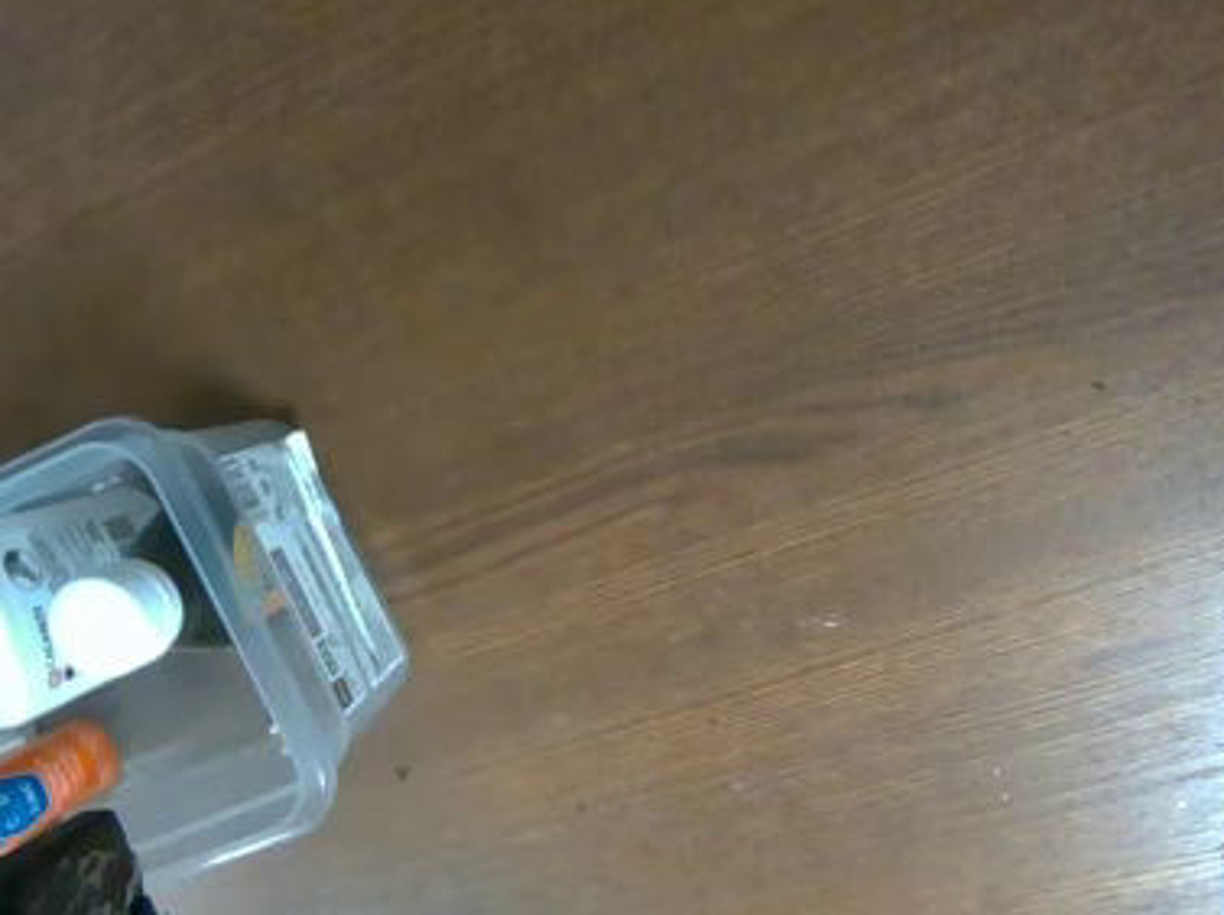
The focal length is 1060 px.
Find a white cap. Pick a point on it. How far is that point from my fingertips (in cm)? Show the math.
Where the fingertips would meet: at (637, 869), depth ≈ 9.5 cm
White cap: at (118, 611), depth ≈ 28.6 cm
Forward = object depth - fingertip depth = 28.6 - 9.5 = 19.1 cm
Right of the fingertips ≈ -14.2 cm
Down from the fingertips ≈ 0.0 cm
Total distance = √(forward² + right² + down²) = √(19.1² + (-14.2)² + 0.0²) = 23.8 cm
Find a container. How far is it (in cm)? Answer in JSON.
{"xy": [235, 718], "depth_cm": 42.2}
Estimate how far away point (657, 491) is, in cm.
37.4
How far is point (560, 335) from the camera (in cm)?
36.8
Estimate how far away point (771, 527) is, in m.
0.369
